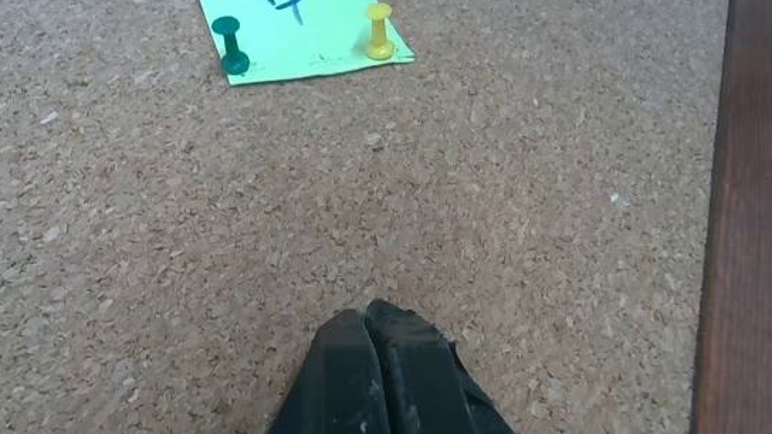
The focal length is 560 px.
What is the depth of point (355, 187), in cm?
12.4
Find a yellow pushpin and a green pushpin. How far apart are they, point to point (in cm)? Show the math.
Yellow pushpin: at (378, 31), depth ≈ 14.7 cm
Green pushpin: at (233, 47), depth ≈ 13.7 cm
Offset across the image ≈ 3.8 cm
Depth offset = 14.7 - 13.7 = 1.0 cm
Distance = sqrt(offset across the image^2 + depth offset^2) = sqrt(3.8^2 + 1.0^2) = 3.9 cm
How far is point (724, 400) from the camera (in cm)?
10.0
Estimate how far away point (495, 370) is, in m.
0.101
